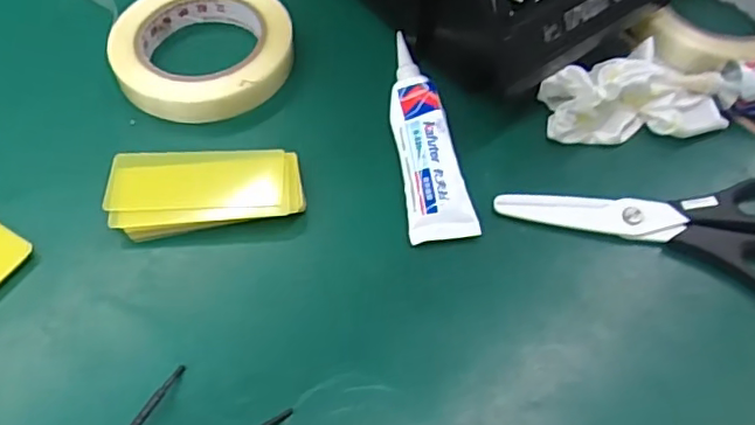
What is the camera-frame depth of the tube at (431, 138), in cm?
39.0
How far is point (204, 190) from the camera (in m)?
0.365
